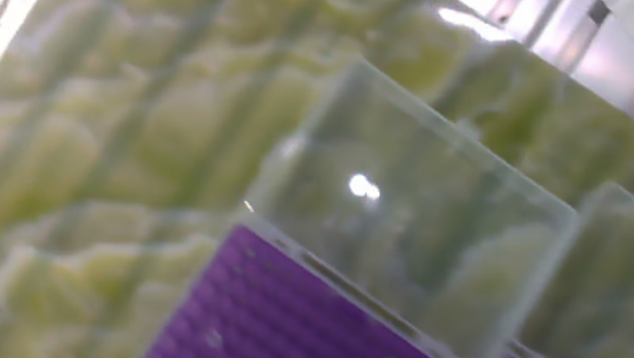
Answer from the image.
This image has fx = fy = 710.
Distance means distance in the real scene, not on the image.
How far is the spot at x=353, y=140 from the spot at x=321, y=335? No need to be exact.
Answer: Approx. 4in.
Tell me the distance from the viewpoint to the spot at x=266, y=352. No need to be exact.
Answer: Approx. 11in.
Compute the depth of the spot at x=598, y=163 in camera coordinates. No need to be exact.
Answer: Approx. 13in.
What distance is the spot at x=217, y=322 from the camera at? No need to be exact.
Answer: Approx. 12in.
How far does the camera sit from the spot at x=321, y=335? No need to be exact.
Answer: Approx. 11in.
What's the distance from my viewpoint to the spot at x=117, y=54? No need to be exact.
Answer: Approx. 14in.
Depth of the spot at x=353, y=252 from the viewer? No need to be exact.
Answer: Approx. 13in.
